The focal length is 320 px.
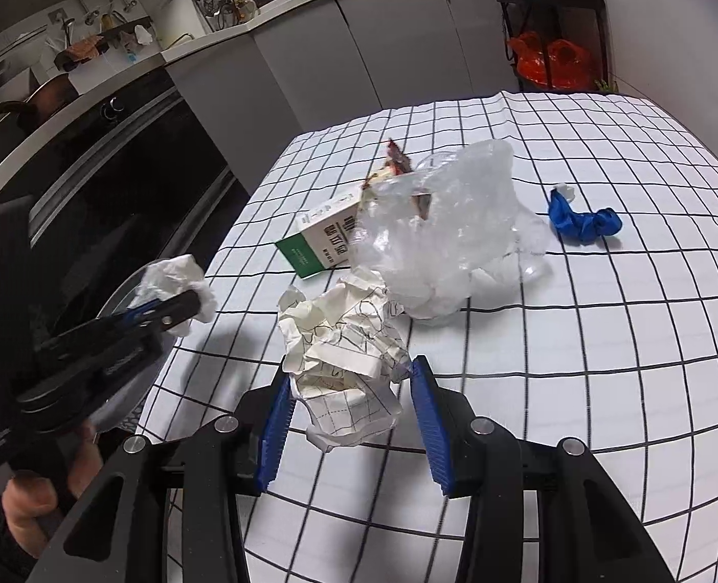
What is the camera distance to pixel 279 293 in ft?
0.932

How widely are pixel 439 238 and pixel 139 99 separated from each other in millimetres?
774

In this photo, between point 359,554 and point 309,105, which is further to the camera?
point 309,105

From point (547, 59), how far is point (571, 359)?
77.6cm

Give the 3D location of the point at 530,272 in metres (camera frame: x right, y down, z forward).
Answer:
(0.122, -0.014, 0.200)

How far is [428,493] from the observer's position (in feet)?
0.460

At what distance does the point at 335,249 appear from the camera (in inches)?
10.43

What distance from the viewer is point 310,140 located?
1.682 ft

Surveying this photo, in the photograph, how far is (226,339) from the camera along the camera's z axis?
27.2 centimetres

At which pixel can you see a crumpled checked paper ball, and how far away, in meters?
[346, 353], 0.102 meters

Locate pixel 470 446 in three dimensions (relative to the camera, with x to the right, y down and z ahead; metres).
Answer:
(0.028, 0.039, 0.069)

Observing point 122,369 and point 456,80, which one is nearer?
point 122,369

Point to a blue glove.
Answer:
[581, 220]

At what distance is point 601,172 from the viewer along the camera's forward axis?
0.233 metres

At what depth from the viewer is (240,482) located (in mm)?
59

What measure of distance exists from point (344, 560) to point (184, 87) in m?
0.973

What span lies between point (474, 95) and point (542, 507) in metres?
1.234

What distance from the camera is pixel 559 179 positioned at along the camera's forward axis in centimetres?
24.9

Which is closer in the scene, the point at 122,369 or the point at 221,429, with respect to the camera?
the point at 221,429
